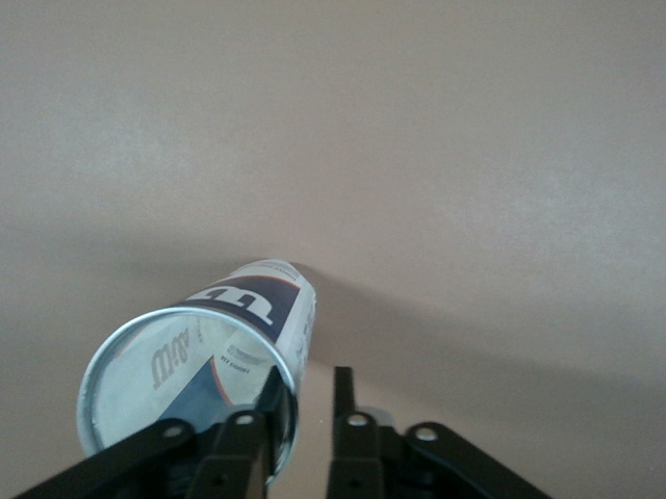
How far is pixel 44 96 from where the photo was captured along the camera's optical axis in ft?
1.136

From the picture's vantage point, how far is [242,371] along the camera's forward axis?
0.223 m

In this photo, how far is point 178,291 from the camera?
34.9 cm

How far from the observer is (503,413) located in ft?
1.108

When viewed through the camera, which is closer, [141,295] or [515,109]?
[515,109]

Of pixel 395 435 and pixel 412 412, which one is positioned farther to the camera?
pixel 412 412

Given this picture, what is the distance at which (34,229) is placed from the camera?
35.4 cm

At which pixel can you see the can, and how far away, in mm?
(245,313), 148 mm

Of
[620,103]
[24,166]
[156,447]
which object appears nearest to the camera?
[156,447]

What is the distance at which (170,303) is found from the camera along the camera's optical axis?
350mm

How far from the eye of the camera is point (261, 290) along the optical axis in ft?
0.601

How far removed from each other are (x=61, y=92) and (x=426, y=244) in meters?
0.339

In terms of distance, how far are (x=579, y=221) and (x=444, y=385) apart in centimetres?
17.4

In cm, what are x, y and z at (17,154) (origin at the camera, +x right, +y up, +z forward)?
(-28.0, 8.7, 35.1)

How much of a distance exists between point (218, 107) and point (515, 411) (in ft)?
1.174

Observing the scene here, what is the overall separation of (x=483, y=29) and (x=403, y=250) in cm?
18.9

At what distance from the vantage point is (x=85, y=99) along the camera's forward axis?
13.55 inches

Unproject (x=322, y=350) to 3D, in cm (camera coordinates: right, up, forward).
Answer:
(-1.2, -8.3, 34.4)
